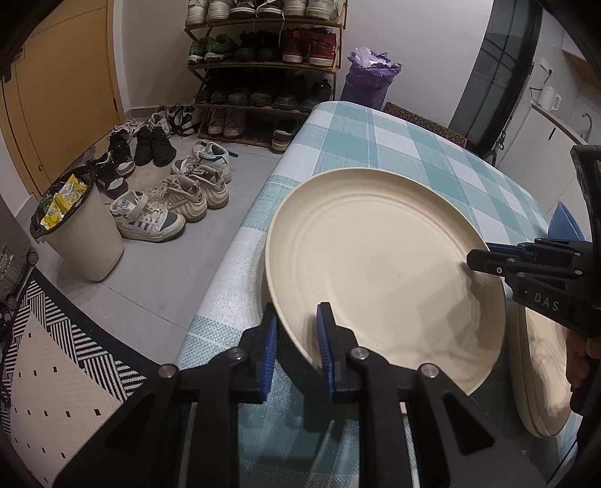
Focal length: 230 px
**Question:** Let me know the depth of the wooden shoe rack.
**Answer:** Close to 69.3cm.

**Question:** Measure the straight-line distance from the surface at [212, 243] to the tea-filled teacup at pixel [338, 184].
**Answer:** There isn't a tea-filled teacup in this view.

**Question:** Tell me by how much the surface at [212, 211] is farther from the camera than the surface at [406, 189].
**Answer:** Roughly 56.5cm.

